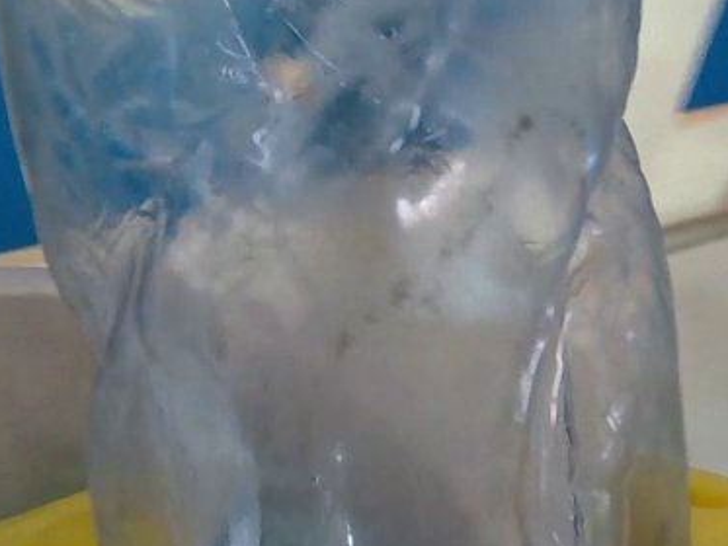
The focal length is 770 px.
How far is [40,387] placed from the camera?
8.81 inches

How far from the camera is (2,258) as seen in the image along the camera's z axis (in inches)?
18.46

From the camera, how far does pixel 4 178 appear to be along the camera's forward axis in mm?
435

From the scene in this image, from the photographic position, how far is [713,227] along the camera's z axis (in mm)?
746

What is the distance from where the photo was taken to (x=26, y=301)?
0.683ft

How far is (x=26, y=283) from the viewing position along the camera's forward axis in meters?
0.209

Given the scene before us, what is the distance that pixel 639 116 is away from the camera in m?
0.616
